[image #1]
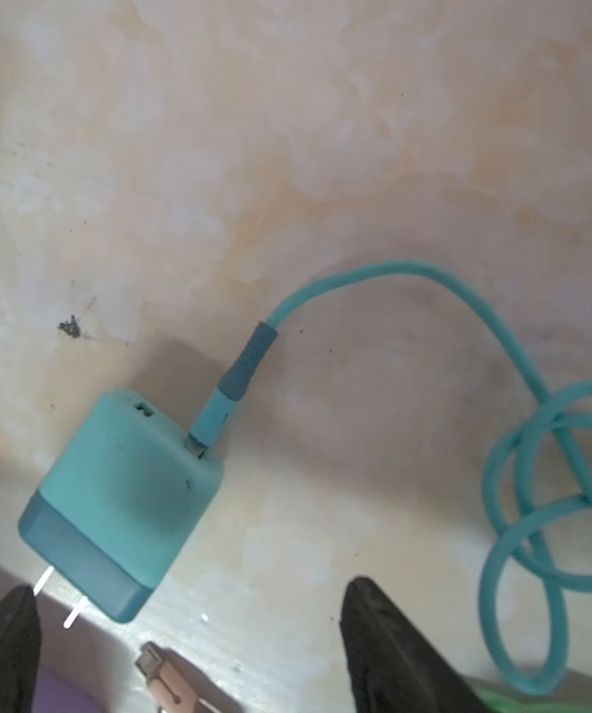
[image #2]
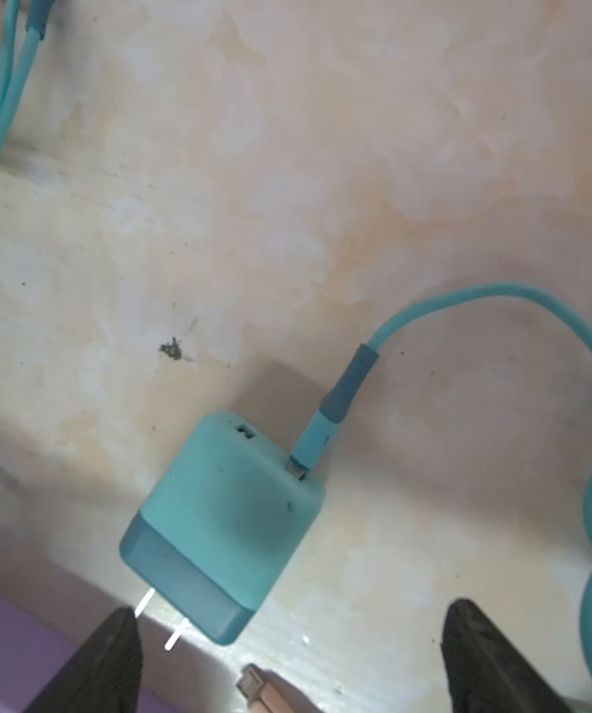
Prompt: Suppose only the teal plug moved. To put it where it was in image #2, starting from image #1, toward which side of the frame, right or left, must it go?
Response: right

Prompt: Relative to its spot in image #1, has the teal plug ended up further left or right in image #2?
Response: right

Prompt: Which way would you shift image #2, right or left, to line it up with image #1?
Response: left

